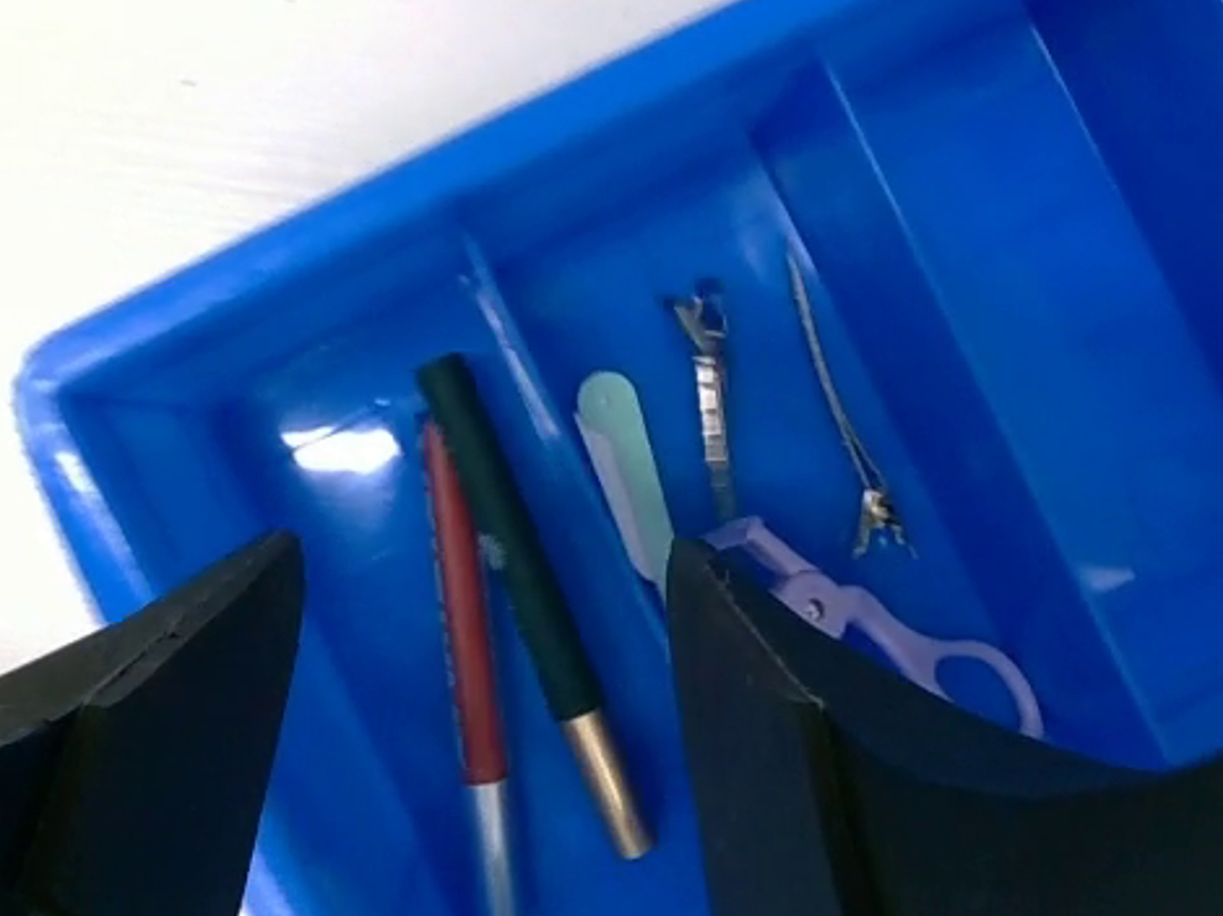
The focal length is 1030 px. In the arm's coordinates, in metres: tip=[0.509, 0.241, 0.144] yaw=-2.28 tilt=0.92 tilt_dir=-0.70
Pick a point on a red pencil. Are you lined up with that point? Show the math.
Red pencil: at (454, 524)
Spot straight below the gripper: (501, 527)
Error right in the picture ≈ -0.012 m
Error up in the picture ≈ 0.000 m
Picture right, in the arm's axes = (cos(yaw), sin(yaw)) = (cos(-2.28), sin(-2.28)) = (-0.651, -0.759)
Picture up, in the arm's axes = (-sin(yaw), cos(yaw)) = (0.759, -0.651)
Move = error right × picture right + error up × picture up = -0.012 × (-0.651, -0.759) + 0.000 × (0.759, -0.651) = (0.008, 0.009) m
Target = tip + move = (0.509, 0.241) + (0.008, 0.009) = (0.517, 0.250) m
Length of the move = √(0.008² + 0.009²) = 0.012 m
Lined up (within 0.02 m)? 0.012 < 0.02, so yes
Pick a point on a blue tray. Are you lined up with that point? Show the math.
Blue tray: at (1013, 134)
Spot straight below the gripper: (501, 527)
Error right in the picture ≈ 0.133 m
Error up in the picture ≈ 0.103 m
Picture right, in the arm's axes = (cos(yaw), sin(yaw)) = (cos(-2.28), sin(-2.28)) = (-0.651, -0.759)
Picture up, in the arm's axes = (-sin(yaw), cos(yaw)) = (0.759, -0.651)
Move = error right × picture right + error up × picture up = 0.133 × (-0.651, -0.759) + 0.103 × (0.759, -0.651) = (-0.008, -0.168) m
Target = tip + move = (0.509, 0.241) + (-0.008, -0.168) = (0.501, 0.073) m
Length of the move = √((-0.008)² + (-0.168)²) = 0.168 m
Lined up (within 0.02 m)? 0.168 ≥ 0.02, so no
